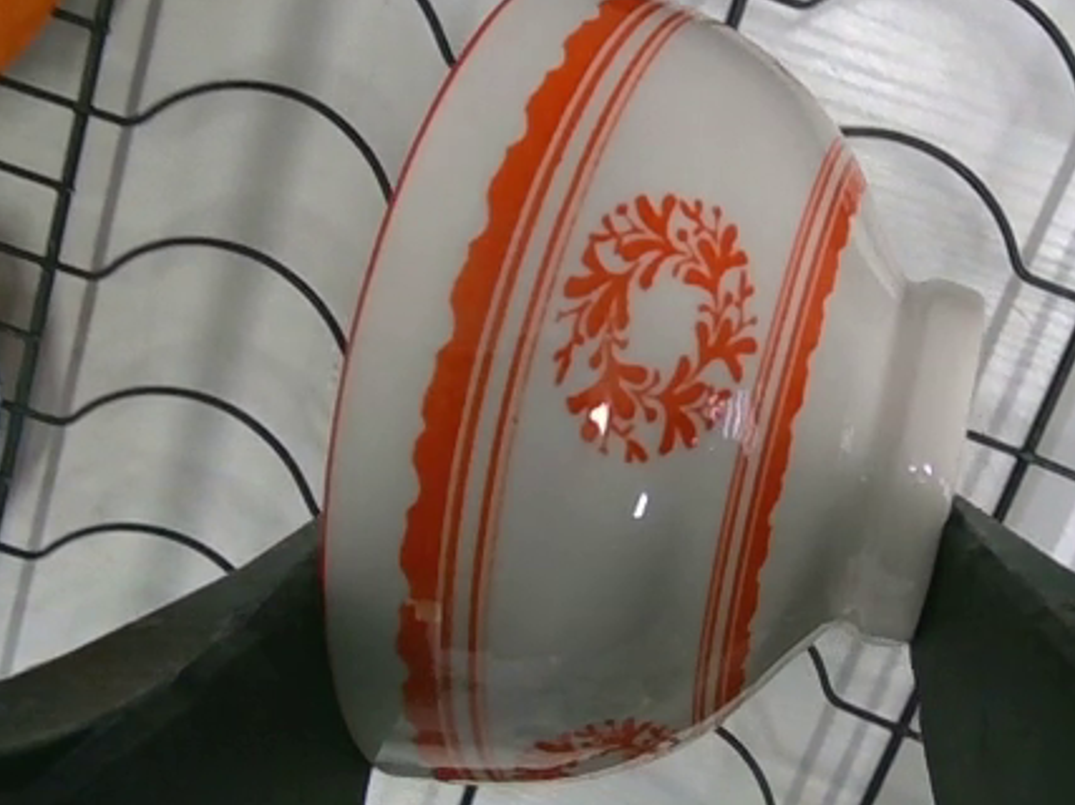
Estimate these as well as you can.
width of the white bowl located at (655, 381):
6 centimetres
